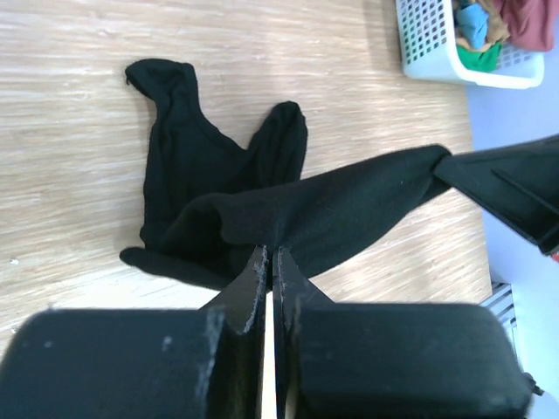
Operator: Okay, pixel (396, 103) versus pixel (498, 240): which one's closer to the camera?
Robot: pixel (396, 103)
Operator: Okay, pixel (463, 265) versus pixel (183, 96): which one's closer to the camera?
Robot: pixel (183, 96)
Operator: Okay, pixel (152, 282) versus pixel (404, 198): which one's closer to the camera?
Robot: pixel (404, 198)
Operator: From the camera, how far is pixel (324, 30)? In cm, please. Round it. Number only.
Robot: 45
